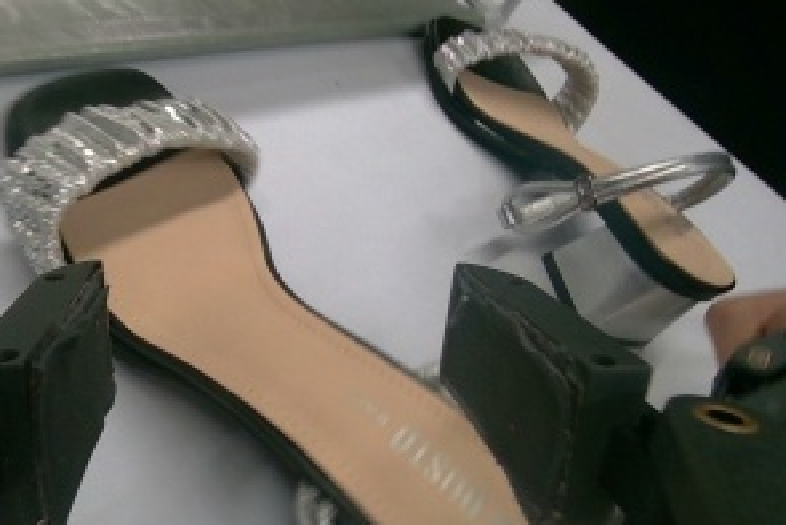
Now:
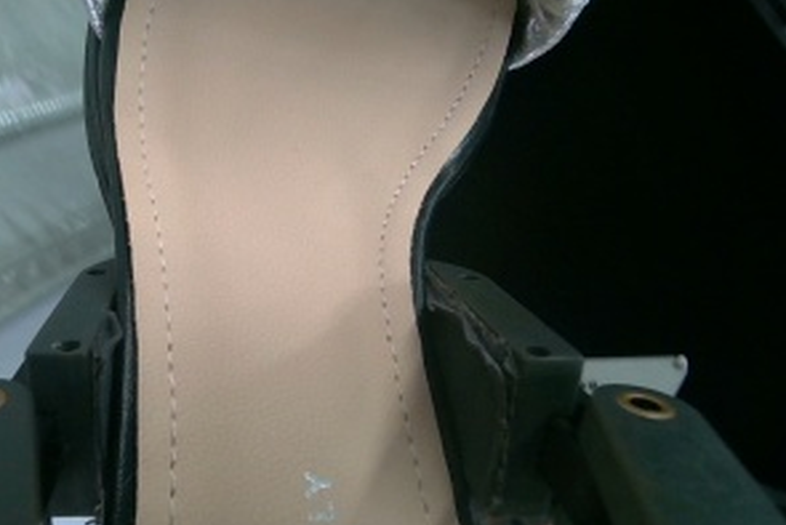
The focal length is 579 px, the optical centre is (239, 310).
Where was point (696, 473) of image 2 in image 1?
on the gripper
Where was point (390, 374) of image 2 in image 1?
moved
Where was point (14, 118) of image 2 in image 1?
out of view
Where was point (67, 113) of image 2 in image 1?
out of view
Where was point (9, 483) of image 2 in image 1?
on the gripper
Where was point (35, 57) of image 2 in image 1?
out of view
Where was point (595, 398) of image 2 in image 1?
on the gripper
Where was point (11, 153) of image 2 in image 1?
out of view
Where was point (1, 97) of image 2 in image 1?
out of view
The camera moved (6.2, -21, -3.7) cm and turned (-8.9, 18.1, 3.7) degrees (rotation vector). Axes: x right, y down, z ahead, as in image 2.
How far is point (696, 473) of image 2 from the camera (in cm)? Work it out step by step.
In image 1: it moves with the camera, so can't triangulate
Estimated depth ≈ 6.0 cm
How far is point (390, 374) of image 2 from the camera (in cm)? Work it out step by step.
In image 1: it moved, so can't triangulate
Estimated depth ≈ 9.2 cm
